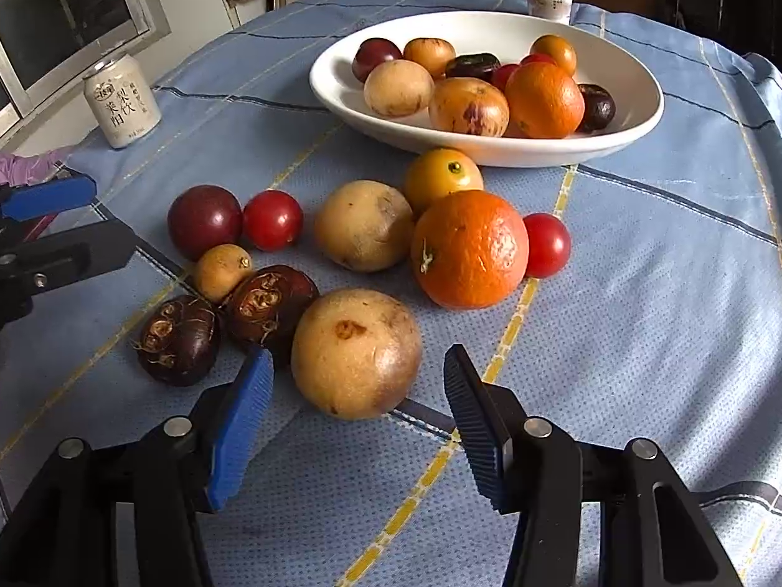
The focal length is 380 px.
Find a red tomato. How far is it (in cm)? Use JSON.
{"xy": [272, 217], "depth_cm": 17.7}
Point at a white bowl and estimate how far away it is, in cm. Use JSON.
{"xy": [473, 32], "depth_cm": 31.6}
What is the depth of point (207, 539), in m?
0.100
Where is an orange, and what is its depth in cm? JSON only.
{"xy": [469, 248], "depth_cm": 12.5}
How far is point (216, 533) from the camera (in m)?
0.102
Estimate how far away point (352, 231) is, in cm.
15.7
